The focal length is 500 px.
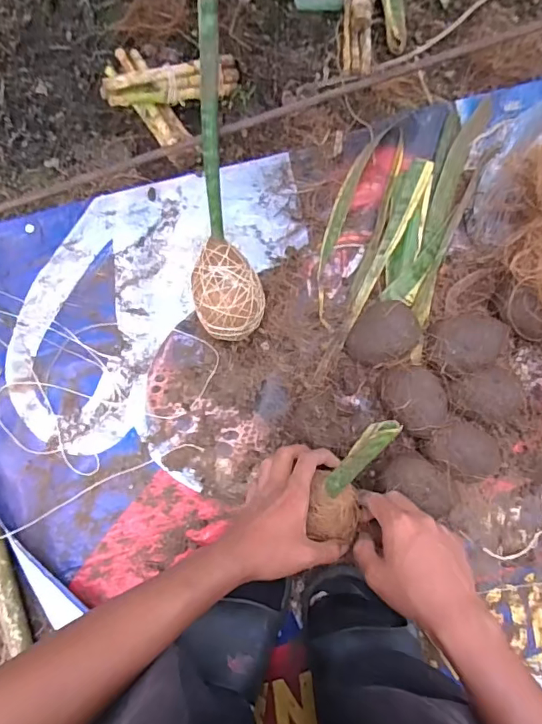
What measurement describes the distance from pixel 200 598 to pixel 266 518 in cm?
8.4

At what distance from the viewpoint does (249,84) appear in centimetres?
61.0

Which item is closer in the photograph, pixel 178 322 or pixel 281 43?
pixel 178 322

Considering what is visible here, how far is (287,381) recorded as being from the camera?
547mm

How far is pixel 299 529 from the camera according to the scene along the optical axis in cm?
41.0

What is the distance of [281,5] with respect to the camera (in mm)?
625

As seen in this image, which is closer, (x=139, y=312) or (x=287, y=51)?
(x=139, y=312)

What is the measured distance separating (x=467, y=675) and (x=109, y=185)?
23.15 inches

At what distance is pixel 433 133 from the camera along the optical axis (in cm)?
58.1

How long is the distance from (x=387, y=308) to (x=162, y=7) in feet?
1.463

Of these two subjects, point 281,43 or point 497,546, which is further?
point 281,43

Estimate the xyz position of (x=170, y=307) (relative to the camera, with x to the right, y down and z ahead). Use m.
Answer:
(-0.111, -0.057, 0.564)

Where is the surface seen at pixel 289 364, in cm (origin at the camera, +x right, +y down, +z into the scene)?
(2.0, 0.4, 54.8)

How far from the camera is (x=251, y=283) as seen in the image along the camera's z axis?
49.5cm

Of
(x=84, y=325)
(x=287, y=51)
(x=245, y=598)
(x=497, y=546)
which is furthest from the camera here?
(x=287, y=51)

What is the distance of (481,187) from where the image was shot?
1.880ft

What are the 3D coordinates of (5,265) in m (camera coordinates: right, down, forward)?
(-0.295, -0.104, 0.579)

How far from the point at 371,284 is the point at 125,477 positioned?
1.097 feet

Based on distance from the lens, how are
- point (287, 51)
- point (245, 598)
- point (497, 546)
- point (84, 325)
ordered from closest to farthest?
point (245, 598)
point (497, 546)
point (84, 325)
point (287, 51)

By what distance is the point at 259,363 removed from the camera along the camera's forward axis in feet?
1.807

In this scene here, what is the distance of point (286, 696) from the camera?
48.5 centimetres

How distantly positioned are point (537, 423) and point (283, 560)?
32.8 cm

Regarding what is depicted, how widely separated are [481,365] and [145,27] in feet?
1.747
